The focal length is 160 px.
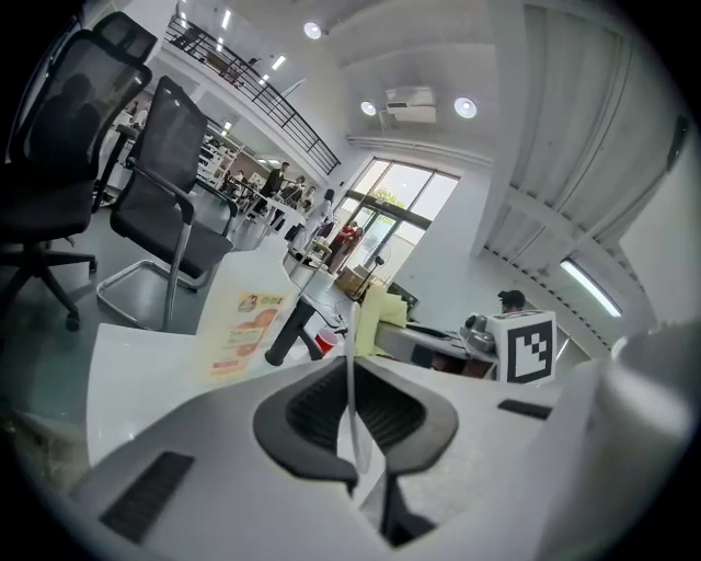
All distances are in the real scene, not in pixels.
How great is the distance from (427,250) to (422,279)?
0.730 meters

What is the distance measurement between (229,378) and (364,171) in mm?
6747

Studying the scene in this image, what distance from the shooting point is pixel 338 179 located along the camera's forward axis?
560.1cm

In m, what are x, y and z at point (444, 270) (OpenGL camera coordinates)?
(2.154, 0.177, -3.409)

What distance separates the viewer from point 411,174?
468.4 cm

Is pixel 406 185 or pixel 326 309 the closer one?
pixel 326 309

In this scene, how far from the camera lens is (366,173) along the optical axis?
5.544 meters

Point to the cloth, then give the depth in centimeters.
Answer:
(379, 316), 18.7 centimeters

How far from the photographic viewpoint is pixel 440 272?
3434 mm

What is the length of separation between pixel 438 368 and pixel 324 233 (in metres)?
5.639

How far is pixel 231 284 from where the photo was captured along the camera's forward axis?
0.170 meters

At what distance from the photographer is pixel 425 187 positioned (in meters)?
4.330

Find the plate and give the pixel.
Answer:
(351,379)

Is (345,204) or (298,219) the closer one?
(298,219)

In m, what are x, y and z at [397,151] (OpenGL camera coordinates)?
(1.633, 4.241, -4.632)

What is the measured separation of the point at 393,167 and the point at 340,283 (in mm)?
4529

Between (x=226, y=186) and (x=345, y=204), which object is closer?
(x=226, y=186)

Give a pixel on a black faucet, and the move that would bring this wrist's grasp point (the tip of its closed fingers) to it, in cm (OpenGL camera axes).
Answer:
(287, 328), offset (-13.7, -5.3, -22.0)

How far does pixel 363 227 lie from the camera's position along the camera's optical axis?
5128 mm

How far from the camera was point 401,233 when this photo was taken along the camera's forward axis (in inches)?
176.18
